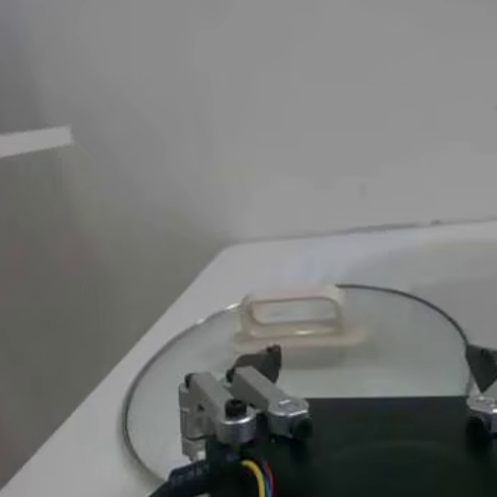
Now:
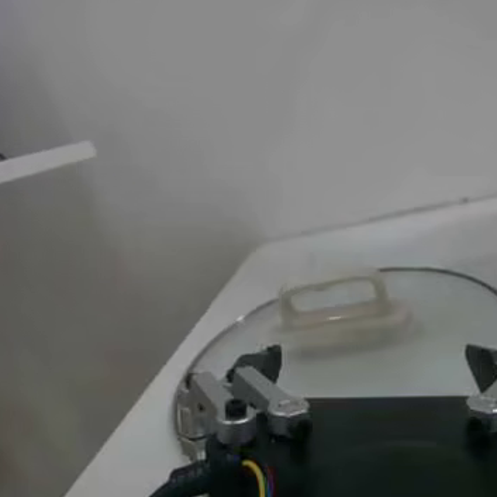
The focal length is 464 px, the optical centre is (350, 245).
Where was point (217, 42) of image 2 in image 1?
[208, 41]
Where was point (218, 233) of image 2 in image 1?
[189, 229]
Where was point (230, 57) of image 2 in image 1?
[219, 56]
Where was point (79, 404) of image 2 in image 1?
[25, 387]
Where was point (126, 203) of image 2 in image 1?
[97, 189]
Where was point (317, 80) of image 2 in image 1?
[304, 91]
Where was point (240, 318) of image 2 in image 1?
[199, 321]
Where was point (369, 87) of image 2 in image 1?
[354, 104]
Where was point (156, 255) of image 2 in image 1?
[123, 245]
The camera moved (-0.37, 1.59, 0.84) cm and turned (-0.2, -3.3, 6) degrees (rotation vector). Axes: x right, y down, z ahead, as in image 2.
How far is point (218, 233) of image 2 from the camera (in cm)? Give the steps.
Same point in image 1: (189, 229)
Lens distortion: small
Corrected for the turn = (189, 229) rotated by (0.2, 3.3, -6) degrees = (217, 243)
Parallax in y = 243 - 233 = 10 px
Pixels from centre = 243 - 245 = -2 px
Depth = (focal length * move down - pixels from centre * move ahead) / parallax = (464 * 1.59 - (-2) * 0.84) / 10 = (737.76 - (-1.68)) / 10 = 739.44 / 10 = 73.9 cm
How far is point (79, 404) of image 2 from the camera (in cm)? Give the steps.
Same point in image 1: (25, 387)
Lens distortion: small
Corrected for the turn = (25, 387) rotated by (0.2, 3.3, -6) degrees = (79, 411)
Parallax in y = 411 - 404 = 7 px, too small to triangulate
Estimated depth: about 89.4 cm
